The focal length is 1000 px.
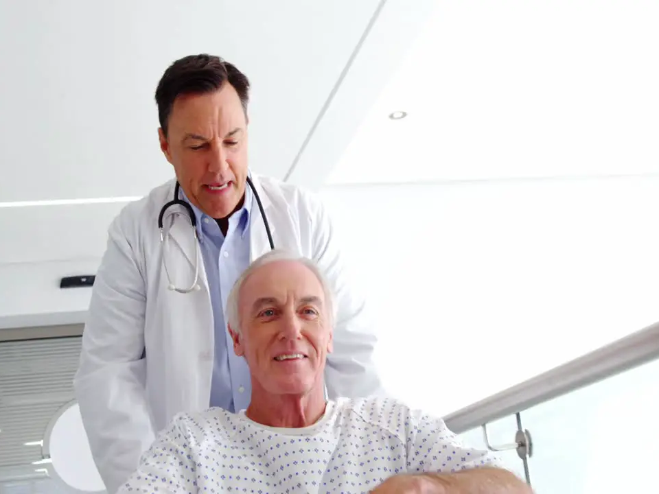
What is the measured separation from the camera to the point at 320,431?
1640 millimetres

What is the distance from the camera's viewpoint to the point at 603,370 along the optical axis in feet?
5.74

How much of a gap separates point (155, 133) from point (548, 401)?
253cm

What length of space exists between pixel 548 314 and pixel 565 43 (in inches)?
85.4

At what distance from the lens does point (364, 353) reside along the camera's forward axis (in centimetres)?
206

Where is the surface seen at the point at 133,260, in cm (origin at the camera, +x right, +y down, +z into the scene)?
(-40, 3, 204)

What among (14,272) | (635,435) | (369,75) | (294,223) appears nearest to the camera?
(635,435)

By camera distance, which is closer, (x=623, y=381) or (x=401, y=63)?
(x=623, y=381)

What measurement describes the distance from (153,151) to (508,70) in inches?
67.9

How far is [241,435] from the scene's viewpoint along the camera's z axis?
1646 millimetres

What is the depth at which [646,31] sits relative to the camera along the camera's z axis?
461 centimetres

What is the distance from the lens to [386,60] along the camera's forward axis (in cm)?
382

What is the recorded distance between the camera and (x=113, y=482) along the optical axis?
189 centimetres

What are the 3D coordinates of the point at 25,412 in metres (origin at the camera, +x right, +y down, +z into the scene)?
(-1.72, 0.93, 5.63)

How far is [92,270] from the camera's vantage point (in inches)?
220

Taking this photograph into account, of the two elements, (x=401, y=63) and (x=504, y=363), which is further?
(x=504, y=363)

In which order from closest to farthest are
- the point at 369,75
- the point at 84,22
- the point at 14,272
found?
the point at 84,22, the point at 369,75, the point at 14,272

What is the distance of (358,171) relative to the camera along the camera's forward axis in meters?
5.88

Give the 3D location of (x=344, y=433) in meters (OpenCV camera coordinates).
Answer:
(0.02, 0.31, 1.65)

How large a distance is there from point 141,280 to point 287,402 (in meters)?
0.52

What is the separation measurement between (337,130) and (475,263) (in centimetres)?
201

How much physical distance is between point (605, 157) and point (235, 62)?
3236 millimetres

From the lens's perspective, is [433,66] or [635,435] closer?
[635,435]
